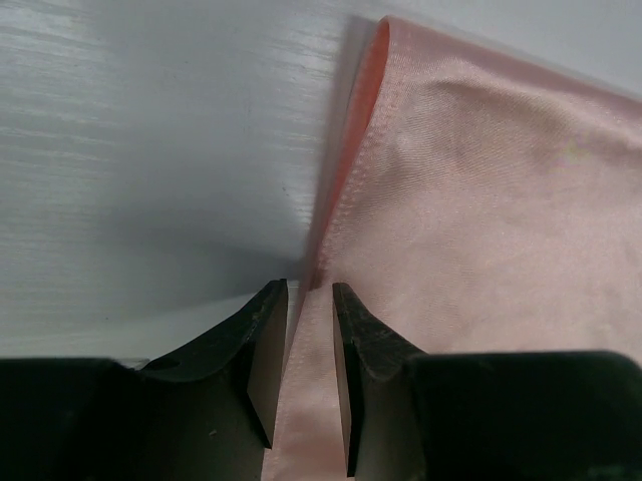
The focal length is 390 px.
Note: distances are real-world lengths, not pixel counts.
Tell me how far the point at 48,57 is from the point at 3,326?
0.279 ft

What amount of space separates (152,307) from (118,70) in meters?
0.078

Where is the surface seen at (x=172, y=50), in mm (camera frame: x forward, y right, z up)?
(109, -42, 55)

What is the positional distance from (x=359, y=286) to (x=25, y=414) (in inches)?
5.38

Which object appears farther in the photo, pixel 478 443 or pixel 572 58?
pixel 572 58

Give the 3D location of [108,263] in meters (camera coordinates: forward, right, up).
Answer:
(0.128, -0.071, -0.006)

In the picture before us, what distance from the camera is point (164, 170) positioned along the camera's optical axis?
12.2 cm

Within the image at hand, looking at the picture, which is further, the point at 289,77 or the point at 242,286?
the point at 242,286

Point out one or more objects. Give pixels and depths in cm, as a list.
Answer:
- worktop [141,150]: 11.7 cm
- napkin [482,200]: 16.6 cm

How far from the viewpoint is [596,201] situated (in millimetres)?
190

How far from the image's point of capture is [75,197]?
0.116 m

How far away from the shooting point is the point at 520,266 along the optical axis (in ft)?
0.632

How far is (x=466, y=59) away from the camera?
0.134 meters

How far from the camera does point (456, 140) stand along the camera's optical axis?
150 millimetres

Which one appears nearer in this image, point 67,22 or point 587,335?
point 67,22

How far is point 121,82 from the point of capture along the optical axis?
108 mm

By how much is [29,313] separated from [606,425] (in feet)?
0.499

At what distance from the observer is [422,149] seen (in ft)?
0.477
